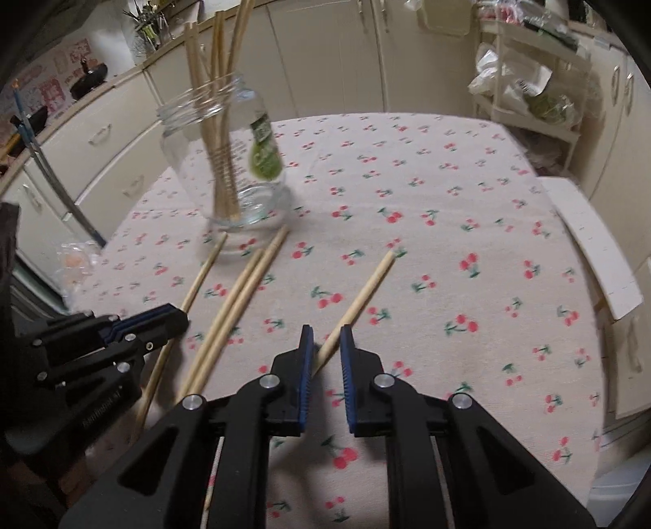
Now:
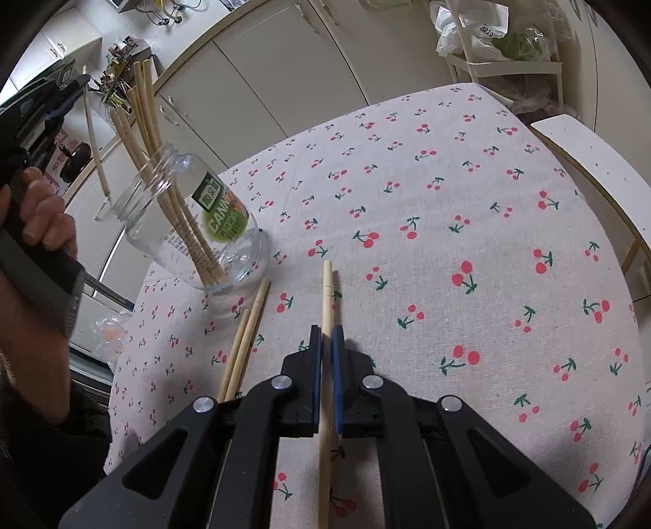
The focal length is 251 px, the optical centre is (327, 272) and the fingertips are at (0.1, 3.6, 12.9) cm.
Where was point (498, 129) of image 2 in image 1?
[512, 167]
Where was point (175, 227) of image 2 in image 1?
[211, 152]
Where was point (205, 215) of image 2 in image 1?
[255, 146]
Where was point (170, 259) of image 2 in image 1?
[191, 179]
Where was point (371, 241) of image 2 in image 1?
[394, 218]
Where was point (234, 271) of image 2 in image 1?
[248, 214]
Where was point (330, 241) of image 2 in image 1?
[354, 209]
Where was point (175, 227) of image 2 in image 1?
[210, 152]
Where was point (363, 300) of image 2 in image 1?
[382, 263]
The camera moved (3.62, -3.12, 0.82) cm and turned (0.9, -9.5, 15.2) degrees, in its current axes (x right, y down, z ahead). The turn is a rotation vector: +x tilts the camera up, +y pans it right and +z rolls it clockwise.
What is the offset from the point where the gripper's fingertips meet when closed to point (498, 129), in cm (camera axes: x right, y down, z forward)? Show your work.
Match in image 1: (512, 167)
Lens distortion: too large to triangulate
Depth by eye ≈ 14.5 cm
Right of the camera ≈ 14.1 cm
Down from the camera ≈ -11.8 cm
Offset = (right, down, depth) - fingertips = (14.1, -11.8, 14.5) - (0.1, 3.6, 12.9) = (14.0, -15.4, 1.6) cm
Would closing now pinch that exact spot? no
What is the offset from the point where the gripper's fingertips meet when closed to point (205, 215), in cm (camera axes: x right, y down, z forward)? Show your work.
Match in image 1: (255, 146)
Lens distortion: noticeable, but triangulation still works here
Without the rotation = (255, 146) rotated by (-0.9, 9.5, -15.2) degrees = (270, 173)
Disparity in x = 270 - 205 = 65 px
Pixels from centre = 270 - 327 = -57 px
Depth = (focal length * move right - pixels from centre * move ahead) / disparity = (251 * 3.62 - (-57) * 0.82) / 65 = (908.62 - (-46.74)) / 65 = 955.36 / 65 = 14.7 cm
Right of the camera ≈ -8.0 cm
Down from the camera ≈ -3.8 cm
Offset = (right, down, depth) - fingertips = (-8.0, -3.8, 14.7) - (0.1, 3.6, 12.9) = (-8.1, -7.4, 1.8) cm
Would closing now pinch that exact spot? no
